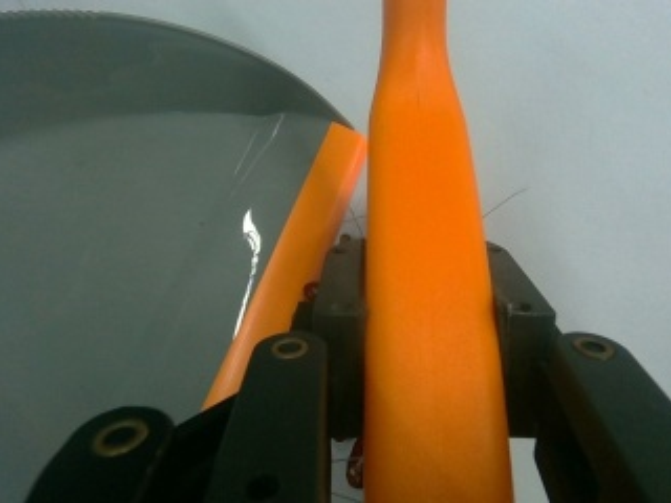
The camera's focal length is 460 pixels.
**Question:** Camera-to-surface at (330,28) range in inches?
**Answer:** 8.3 inches

**Question:** Let me know the depth of the surface at (623,279). Report lengths in inches.
**Answer:** 6.0 inches

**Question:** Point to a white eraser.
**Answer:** not in view

